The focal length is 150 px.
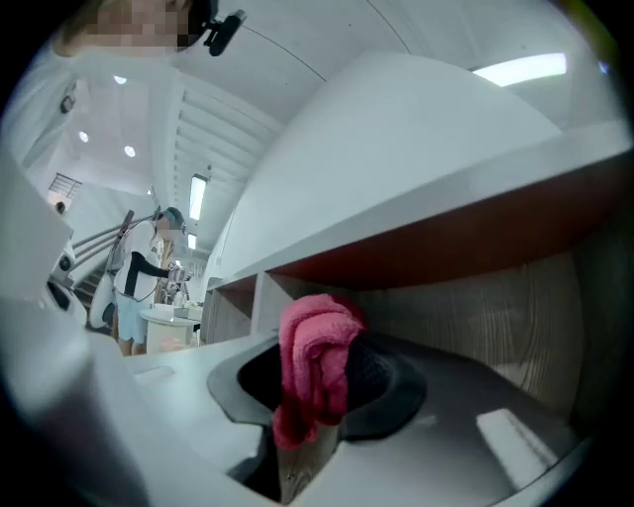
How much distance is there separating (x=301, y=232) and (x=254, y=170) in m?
1.796

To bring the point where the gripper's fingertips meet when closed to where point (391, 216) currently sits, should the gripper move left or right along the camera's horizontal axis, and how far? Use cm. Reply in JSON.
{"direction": "right", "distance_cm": 3.4}

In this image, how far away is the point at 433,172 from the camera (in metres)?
0.155

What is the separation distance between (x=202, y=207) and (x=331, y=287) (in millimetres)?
3253

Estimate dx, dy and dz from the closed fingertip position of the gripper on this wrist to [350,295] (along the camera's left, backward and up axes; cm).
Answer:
(-4.7, -7.3, 0.0)

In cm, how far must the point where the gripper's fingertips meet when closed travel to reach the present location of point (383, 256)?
7.3

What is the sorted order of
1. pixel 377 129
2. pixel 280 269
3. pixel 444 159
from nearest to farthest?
1. pixel 280 269
2. pixel 444 159
3. pixel 377 129

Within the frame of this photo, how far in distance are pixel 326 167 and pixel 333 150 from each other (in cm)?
6.4

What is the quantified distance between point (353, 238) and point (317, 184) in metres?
0.342

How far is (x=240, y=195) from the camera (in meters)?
1.850

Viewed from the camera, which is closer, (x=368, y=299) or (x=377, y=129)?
(x=368, y=299)

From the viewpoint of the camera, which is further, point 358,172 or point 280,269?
point 358,172

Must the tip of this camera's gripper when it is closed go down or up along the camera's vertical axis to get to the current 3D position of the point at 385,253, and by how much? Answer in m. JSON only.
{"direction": "up", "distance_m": 0.053}

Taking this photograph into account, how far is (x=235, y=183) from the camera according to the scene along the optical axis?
200.7cm

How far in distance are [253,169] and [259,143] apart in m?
0.398

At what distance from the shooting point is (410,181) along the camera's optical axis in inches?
7.03

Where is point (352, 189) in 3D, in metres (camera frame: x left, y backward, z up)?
(-0.064, -0.262, 0.117)

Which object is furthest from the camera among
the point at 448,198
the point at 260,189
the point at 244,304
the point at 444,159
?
the point at 260,189

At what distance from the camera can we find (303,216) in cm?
36.4

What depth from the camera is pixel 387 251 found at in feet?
0.221

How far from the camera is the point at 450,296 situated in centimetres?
11.3

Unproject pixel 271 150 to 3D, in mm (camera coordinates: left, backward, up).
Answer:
(417, -1183, 941)

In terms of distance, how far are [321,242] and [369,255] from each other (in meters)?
0.026

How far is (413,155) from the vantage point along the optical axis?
182 mm

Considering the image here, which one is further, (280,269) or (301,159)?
(301,159)

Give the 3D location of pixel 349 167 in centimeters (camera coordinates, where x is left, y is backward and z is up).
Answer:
(-6.6, -28.7, 17.9)

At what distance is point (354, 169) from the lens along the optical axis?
27.4 centimetres
